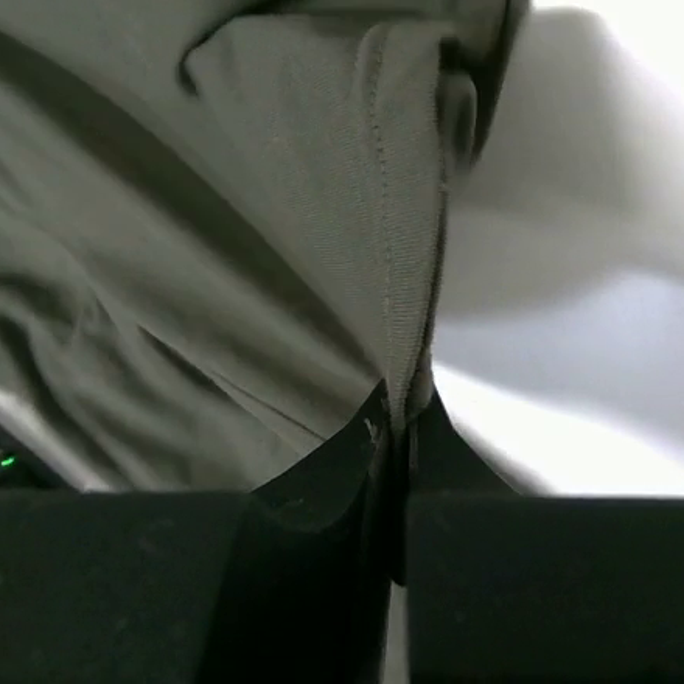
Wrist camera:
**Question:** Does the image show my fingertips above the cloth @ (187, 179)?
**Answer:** No.

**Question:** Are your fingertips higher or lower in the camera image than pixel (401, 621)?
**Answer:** Higher.

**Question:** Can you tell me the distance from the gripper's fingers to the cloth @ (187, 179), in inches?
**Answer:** 5.4 in.

